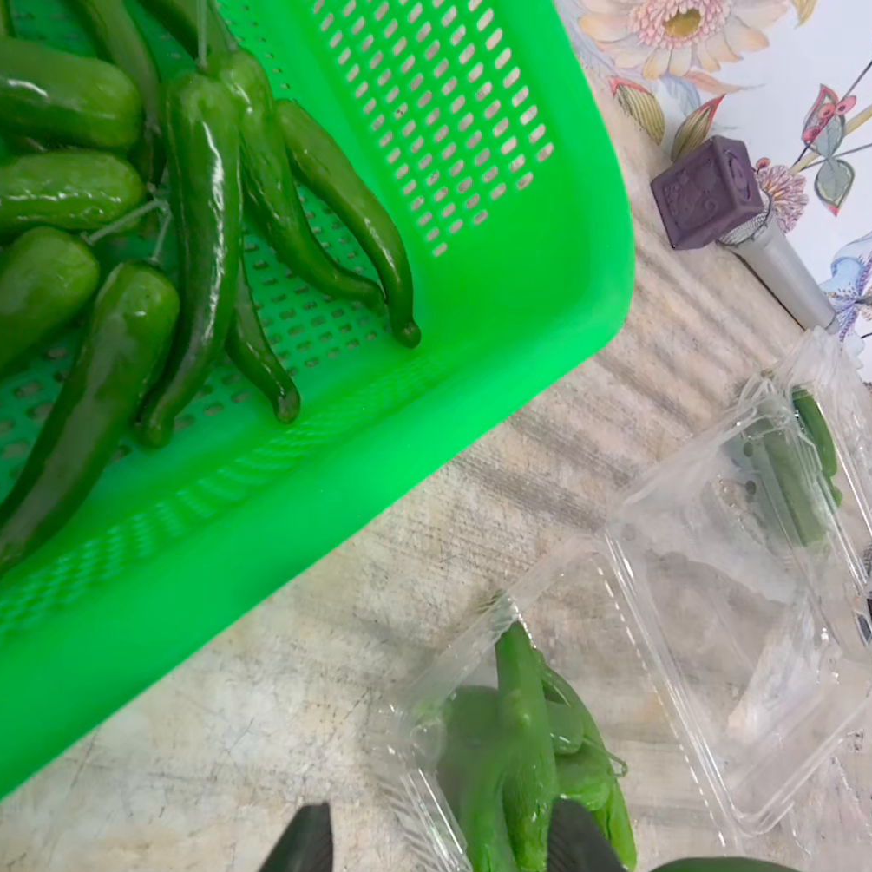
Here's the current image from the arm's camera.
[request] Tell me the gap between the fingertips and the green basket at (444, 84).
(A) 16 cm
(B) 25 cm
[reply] B
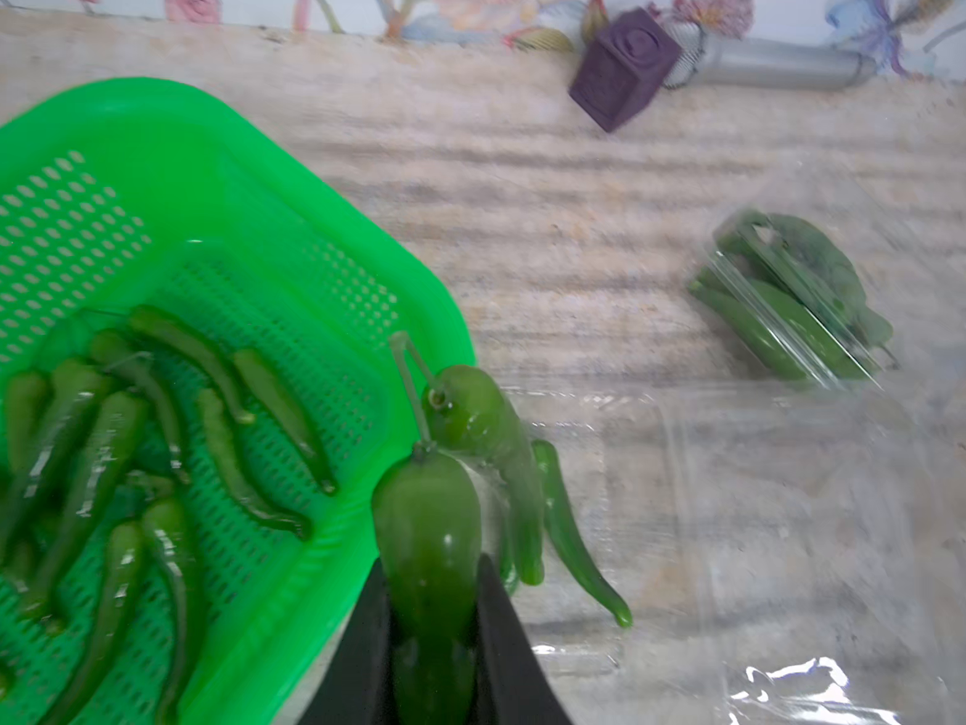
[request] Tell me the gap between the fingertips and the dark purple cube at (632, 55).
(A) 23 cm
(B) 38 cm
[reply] B
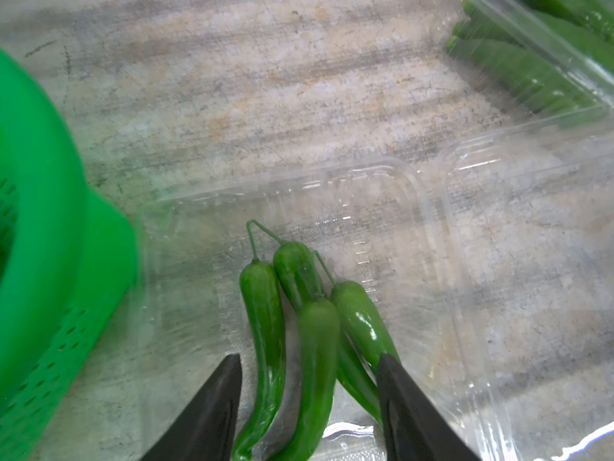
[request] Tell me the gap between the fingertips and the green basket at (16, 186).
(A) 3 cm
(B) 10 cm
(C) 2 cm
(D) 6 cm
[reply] B
